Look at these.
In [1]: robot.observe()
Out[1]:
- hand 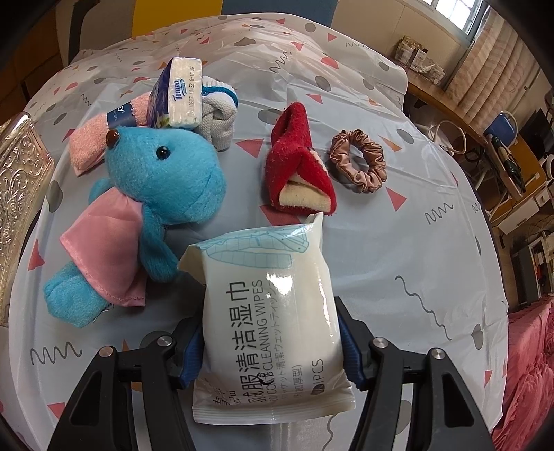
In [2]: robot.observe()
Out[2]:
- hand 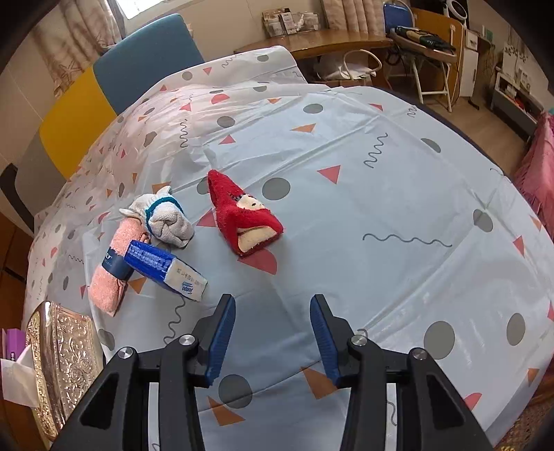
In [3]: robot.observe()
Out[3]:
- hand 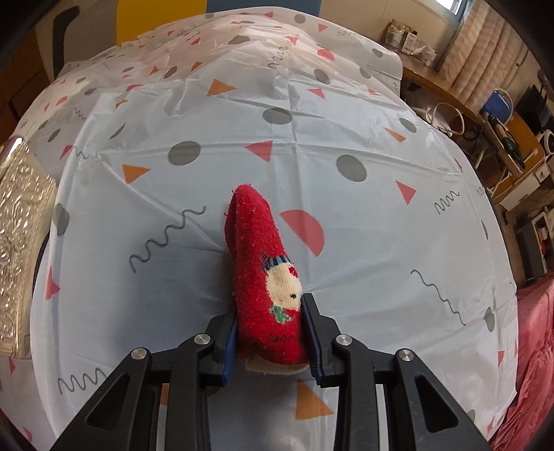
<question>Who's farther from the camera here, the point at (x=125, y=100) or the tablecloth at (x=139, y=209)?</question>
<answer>The point at (x=125, y=100).</answer>
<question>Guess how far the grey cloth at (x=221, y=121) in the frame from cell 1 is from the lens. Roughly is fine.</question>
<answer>135 mm.</answer>
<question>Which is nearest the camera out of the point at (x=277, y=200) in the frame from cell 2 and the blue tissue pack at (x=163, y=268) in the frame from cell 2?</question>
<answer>The blue tissue pack at (x=163, y=268) in the frame from cell 2.</answer>
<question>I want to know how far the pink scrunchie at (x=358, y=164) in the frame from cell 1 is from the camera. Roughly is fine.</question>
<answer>184 mm.</answer>
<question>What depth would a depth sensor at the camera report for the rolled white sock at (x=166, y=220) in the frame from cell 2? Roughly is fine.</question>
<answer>184 mm.</answer>
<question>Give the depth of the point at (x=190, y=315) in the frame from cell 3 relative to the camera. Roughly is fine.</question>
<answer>116 mm.</answer>
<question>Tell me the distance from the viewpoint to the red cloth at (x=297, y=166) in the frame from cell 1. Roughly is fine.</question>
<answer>120 mm.</answer>
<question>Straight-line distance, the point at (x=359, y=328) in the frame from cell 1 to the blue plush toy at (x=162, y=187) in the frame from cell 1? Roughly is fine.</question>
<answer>113 mm.</answer>
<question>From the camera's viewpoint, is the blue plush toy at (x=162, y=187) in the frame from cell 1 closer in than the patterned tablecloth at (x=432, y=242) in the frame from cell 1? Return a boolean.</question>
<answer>True</answer>
